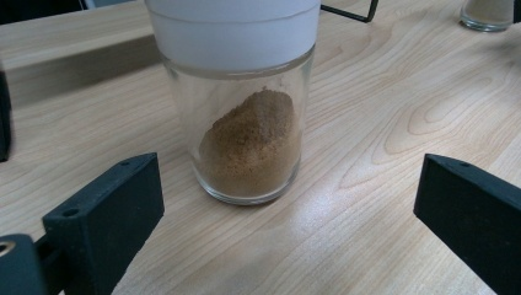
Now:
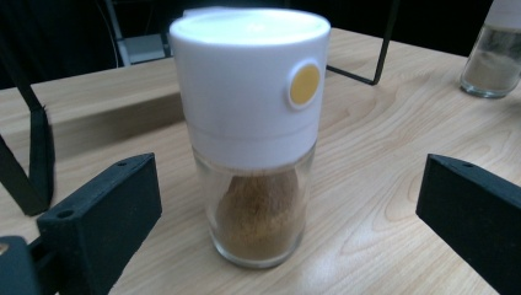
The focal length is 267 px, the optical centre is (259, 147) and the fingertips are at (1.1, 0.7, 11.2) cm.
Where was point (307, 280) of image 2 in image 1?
[304, 215]
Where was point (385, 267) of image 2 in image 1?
[386, 198]
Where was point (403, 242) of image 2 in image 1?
[405, 174]
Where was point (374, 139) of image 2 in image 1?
[370, 75]
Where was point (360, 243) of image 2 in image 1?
[359, 177]
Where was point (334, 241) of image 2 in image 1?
[332, 176]
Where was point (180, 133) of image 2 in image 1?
[155, 76]
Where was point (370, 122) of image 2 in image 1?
[365, 58]
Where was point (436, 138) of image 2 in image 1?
[436, 72]
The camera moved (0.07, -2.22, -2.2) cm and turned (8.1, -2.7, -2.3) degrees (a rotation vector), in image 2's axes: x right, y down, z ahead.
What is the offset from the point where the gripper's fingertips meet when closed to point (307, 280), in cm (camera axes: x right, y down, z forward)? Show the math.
In image 1: (304, 215)
Lens distortion: small, but there's too little parallax to triangulate reliably
Depth by eye ≈ 16.5 cm
Right of the camera = (x - centre x) × depth / focal length = (307 - 259) × 16.5 / 267 = 3.0 cm
Down from the camera = (y - centre y) × depth / focal length = (280 - 147) × 16.5 / 267 = 8.2 cm
Offset = (right, down, depth) - fingertips = (3.0, 8.2, 16.5) - (1.1, 0.7, 11.2) = (1.9, 7.5, 5.3) cm
Is that point where the fingertips would close? no
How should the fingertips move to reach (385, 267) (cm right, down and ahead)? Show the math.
In image 1: (386, 198)
Lens distortion: small
Without the rotation = (386, 198) rotated by (-8.1, 2.7, 2.3) degrees = (404, 246)
Parallax in y = 246 - 267 = -21 px
Pixels from centre = 246 - 147 = 99 px
Depth = (focal length × move down - pixels from centre × move ahead) / parallax = (267 × (-2.22) - 99 × (-2.2)) / (-21) = (-592.74 - (-217.8)) / (-21) = -374.94 / (-21) = 17.9 cm
Right of the camera = (x - centre x) × depth / focal length = (385 - 259) × 17.9 / 267 = 8.4 cm
Down from the camera = (y - centre y) × depth / focal length = (267 - 147) × 17.9 / 267 = 8.0 cm
Offset = (right, down, depth) - fingertips = (8.4, 8.0, 17.9) - (1.1, 0.7, 11.2) = (7.3, 7.3, 6.7) cm
Is that point where the fingertips would close? no
